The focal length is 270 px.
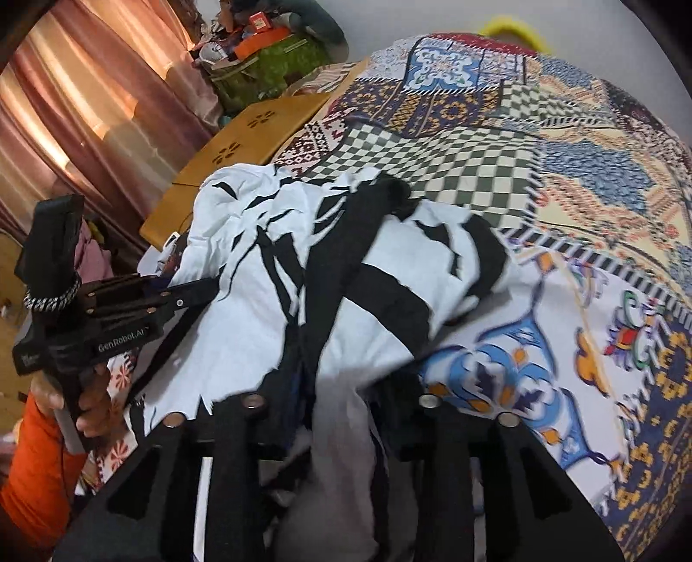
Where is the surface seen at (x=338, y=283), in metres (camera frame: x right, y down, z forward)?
(0.001, -0.001, 0.106)

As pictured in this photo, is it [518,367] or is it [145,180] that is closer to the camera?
[518,367]

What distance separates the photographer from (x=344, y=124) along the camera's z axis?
346mm

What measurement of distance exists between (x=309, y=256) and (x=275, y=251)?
3.7 centimetres

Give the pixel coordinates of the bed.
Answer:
(562, 195)

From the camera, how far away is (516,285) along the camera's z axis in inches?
4.69

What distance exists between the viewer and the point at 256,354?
0.462 feet

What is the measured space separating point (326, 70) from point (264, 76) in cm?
54.0

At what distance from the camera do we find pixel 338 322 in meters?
0.099

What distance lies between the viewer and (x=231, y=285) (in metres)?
0.179

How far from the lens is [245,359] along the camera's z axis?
0.468 ft

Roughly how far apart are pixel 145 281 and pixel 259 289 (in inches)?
4.85

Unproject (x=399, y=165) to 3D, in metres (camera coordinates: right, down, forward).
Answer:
(0.072, -0.141, 0.281)

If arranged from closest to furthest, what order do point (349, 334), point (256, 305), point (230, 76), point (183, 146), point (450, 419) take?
point (450, 419), point (349, 334), point (256, 305), point (230, 76), point (183, 146)

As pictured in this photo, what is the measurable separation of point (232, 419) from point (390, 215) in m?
0.111

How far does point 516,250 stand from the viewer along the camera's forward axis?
12.6cm

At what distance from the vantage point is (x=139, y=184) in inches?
41.54
